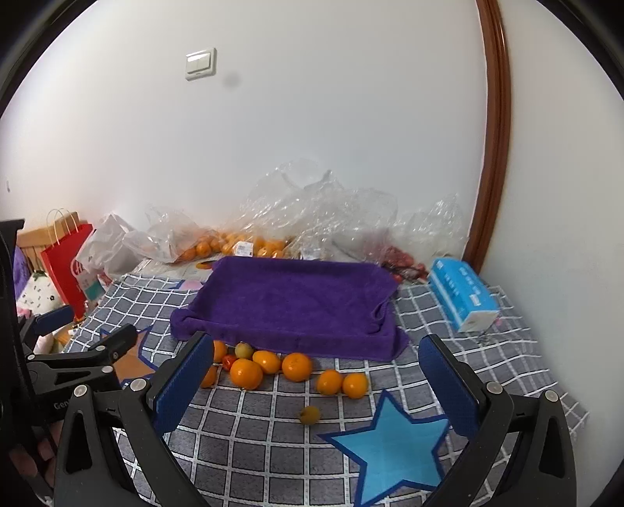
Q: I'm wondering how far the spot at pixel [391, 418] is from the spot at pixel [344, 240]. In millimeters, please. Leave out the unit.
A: 355
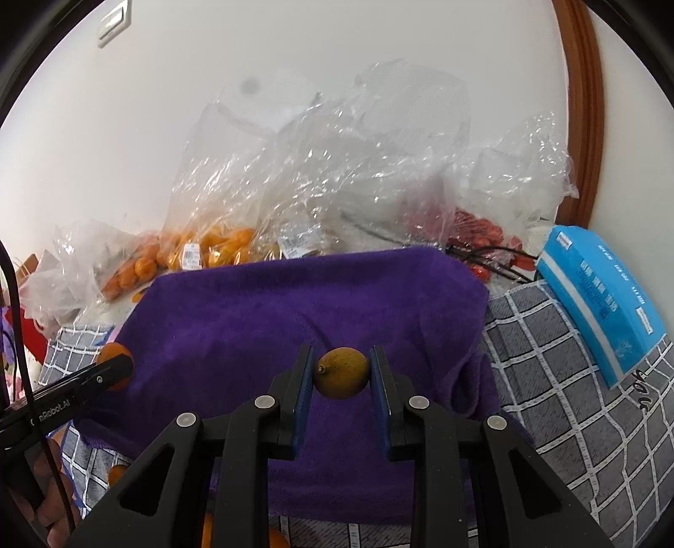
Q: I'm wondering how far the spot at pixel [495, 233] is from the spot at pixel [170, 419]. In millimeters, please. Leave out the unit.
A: 377
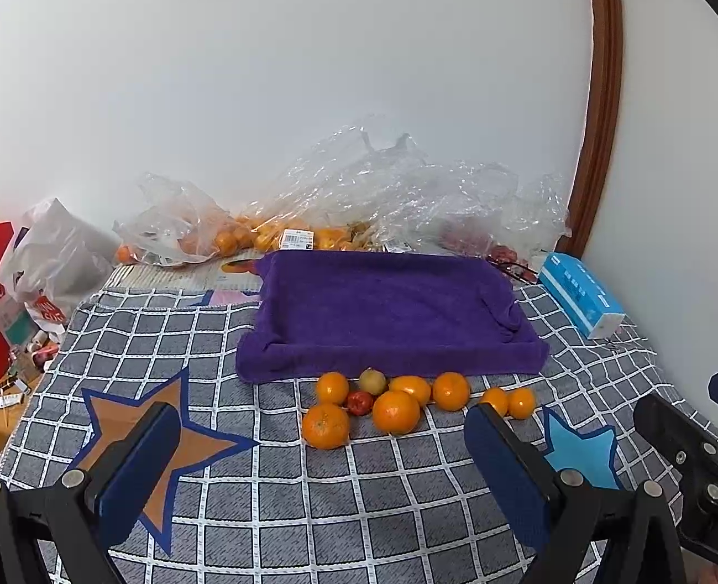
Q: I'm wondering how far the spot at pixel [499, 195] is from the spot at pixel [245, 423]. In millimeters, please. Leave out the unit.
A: 450
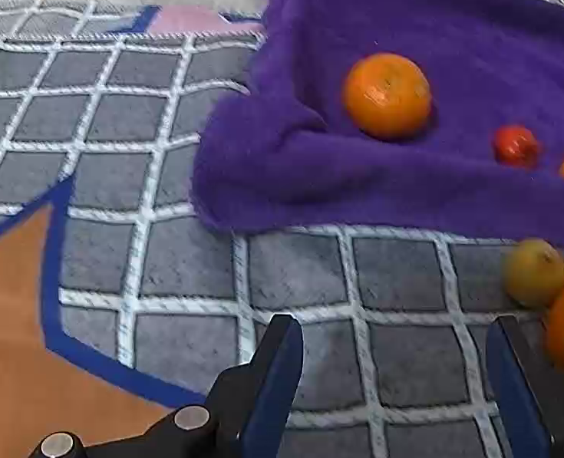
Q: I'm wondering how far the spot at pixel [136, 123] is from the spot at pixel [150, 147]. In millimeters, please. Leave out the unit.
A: 19
